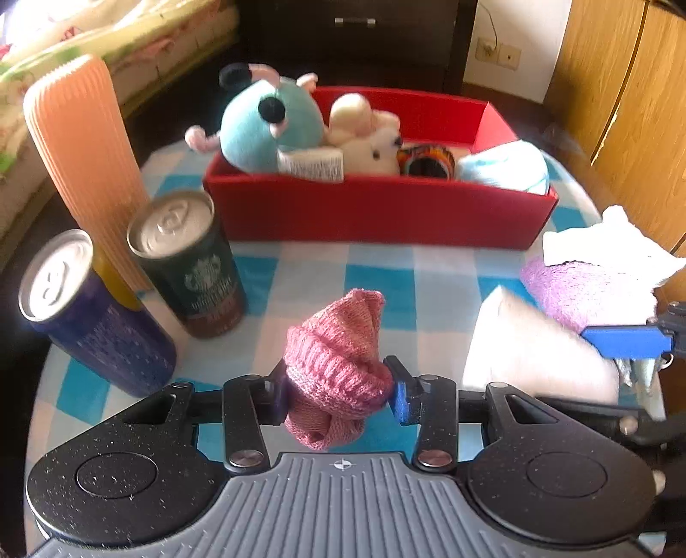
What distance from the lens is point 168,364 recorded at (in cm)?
18.3

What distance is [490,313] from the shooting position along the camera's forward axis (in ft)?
0.458

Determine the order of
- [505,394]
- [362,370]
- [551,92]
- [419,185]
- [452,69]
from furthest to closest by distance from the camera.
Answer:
[551,92], [452,69], [419,185], [362,370], [505,394]

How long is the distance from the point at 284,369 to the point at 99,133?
0.162 metres

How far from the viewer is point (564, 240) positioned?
0.604ft

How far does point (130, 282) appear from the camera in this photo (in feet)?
0.681

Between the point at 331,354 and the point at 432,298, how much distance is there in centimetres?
14.9

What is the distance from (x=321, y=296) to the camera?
0.772 feet

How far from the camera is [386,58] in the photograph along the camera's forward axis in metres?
0.594

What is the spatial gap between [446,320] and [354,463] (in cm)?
18.1

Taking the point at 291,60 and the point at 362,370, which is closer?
the point at 362,370

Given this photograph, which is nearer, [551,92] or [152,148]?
[152,148]

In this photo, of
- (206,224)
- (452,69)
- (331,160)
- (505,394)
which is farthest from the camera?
(452,69)

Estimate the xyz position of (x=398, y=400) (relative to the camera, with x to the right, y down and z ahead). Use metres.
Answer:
(0.019, 0.037, 0.101)

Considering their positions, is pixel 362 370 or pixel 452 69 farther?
pixel 452 69

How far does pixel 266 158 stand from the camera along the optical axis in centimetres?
19.3

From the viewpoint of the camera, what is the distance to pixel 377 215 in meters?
0.236

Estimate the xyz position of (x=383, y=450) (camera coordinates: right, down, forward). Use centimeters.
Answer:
(2.5, 9.7, 17.5)

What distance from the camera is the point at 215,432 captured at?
0.175 metres

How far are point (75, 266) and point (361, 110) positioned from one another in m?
0.219

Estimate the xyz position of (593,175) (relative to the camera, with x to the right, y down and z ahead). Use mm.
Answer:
(723, -329, 668)

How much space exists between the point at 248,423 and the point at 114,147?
0.174 m

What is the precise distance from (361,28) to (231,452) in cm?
77.6
